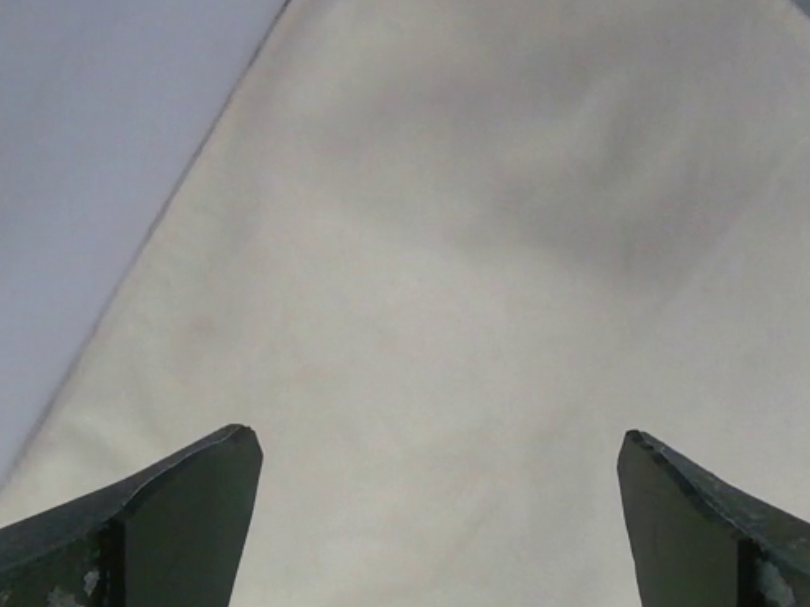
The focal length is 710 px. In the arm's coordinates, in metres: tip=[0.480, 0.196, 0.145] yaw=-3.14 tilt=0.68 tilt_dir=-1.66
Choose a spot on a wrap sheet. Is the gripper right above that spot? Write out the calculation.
Wrap sheet: pixel (570, 215)
Where the gripper would land: (425, 332)
Error right in the image ~ 0.054 m
Error up in the image ~ 0.045 m
Image right, in the arm's axes = (cos(yaw), sin(yaw)) = (cos(-3.14), sin(-3.14)) = (-1.000, -0.002)
Image up, in the arm's axes = (-sin(yaw), cos(yaw)) = (0.002, -1.000)
Move = error right * image right + error up * image up = 0.054 * (-1.000, -0.002) + 0.045 * (0.002, -1.000) = (-0.054, -0.045) m
Target = tip + move = (0.480, 0.196) + (-0.054, -0.045) = (0.426, 0.151) m
Distance to move = sqrt((-0.054)**2 + (-0.045)**2) = 0.070 m
Lined up (within 0.02 m)? 0.070 >= 0.02, so no
